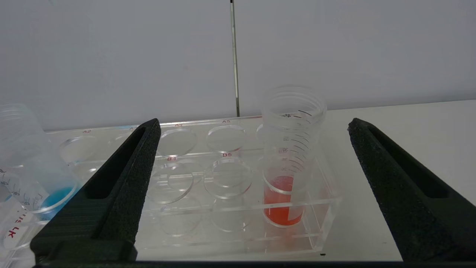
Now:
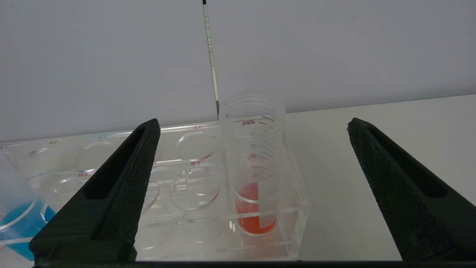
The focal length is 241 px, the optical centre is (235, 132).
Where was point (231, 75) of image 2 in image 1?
[252, 72]
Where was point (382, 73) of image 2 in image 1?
[401, 74]
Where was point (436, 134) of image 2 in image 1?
[455, 136]
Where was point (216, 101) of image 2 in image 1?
[236, 98]
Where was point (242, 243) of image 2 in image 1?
[266, 234]
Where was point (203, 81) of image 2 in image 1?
[225, 77]
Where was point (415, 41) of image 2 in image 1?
[437, 43]
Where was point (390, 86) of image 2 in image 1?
[408, 87]
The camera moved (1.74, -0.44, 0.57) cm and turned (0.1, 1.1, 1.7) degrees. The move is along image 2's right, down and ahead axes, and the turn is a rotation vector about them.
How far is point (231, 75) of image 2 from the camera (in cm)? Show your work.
In image 1: (252, 72)
Lens distortion: small
Corrected for the turn = (252, 72) rotated by (-0.1, -1.1, -1.7) degrees = (246, 72)
Parallax in x = 246 - 231 = 15 px
Pixels from centre = 246 - 235 = 11 px
Depth = (focal length * move right - pixels from centre * move ahead) / parallax = (241 * 1.74 - 11 * 0.57) / 15 = (419.34 - 6.27) / 15 = 413.07 / 15 = 27.5 cm
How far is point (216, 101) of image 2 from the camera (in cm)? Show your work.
In image 1: (236, 98)
Lens distortion: small
Corrected for the turn = (236, 98) rotated by (-0.1, -1.1, -1.7) degrees = (230, 98)
Parallax in x = 230 - 216 = 14 px
Pixels from centre = 230 - 235 = -5 px
Depth = (focal length * move right - pixels from centre * move ahead) / parallax = (241 * 1.74 - (-5) * 0.57) / 14 = (419.34 - (-2.85)) / 14 = 422.19 / 14 = 30.2 cm
